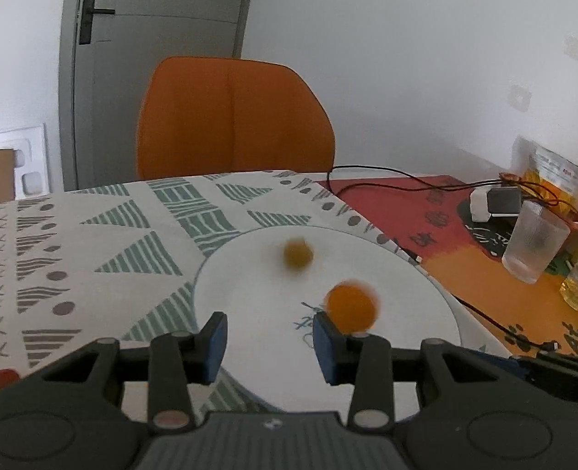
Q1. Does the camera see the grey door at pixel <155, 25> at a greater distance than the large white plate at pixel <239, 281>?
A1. yes

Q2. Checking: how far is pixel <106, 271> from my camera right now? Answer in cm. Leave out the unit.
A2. 26.6

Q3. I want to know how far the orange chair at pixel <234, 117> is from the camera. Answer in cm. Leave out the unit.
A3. 73.5

